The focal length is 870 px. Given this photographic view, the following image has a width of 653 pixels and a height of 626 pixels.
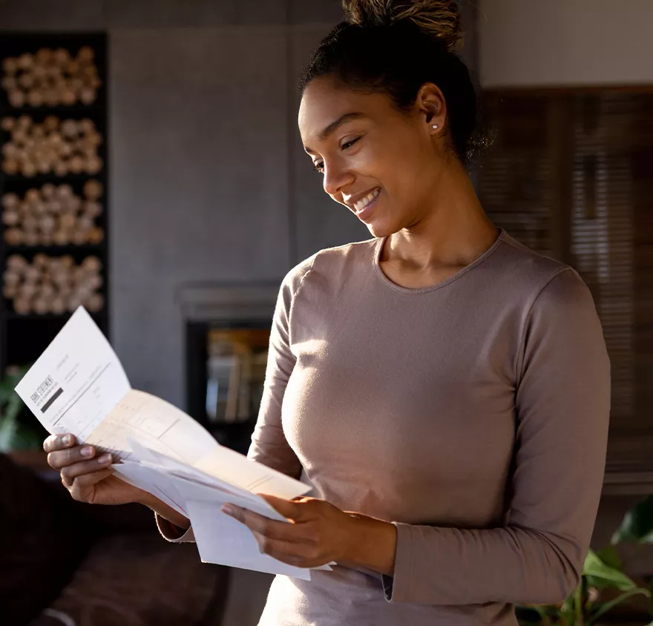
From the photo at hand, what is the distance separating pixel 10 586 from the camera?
2537 millimetres

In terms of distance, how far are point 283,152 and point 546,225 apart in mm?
1375

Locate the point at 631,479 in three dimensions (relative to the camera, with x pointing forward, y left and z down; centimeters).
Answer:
(436, -153, 84)

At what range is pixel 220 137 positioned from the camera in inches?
171

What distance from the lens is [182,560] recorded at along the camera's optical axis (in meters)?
2.89

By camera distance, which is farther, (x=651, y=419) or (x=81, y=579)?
(x=651, y=419)

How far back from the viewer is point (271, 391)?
125 centimetres

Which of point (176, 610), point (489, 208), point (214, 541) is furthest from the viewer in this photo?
point (489, 208)

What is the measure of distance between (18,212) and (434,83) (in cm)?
382

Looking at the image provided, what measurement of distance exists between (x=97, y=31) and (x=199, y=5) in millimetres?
525

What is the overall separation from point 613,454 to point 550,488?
364 cm

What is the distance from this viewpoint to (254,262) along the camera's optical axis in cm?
435

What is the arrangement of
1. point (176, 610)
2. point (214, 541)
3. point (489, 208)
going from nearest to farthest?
point (214, 541), point (176, 610), point (489, 208)

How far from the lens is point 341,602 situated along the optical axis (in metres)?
1.07

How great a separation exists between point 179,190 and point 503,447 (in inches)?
139

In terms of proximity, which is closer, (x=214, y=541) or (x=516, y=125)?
(x=214, y=541)

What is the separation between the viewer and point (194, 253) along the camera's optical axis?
14.3ft

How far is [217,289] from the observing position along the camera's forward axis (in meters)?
4.36

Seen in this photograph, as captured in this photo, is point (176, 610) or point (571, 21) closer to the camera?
point (176, 610)

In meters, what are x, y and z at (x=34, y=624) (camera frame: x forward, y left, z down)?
(2.43, 0.82, 0.88)

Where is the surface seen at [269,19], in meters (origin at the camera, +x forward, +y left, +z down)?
(4.28, 0.28, -1.45)

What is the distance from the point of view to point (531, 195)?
4383mm

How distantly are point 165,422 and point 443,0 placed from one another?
26.6 inches
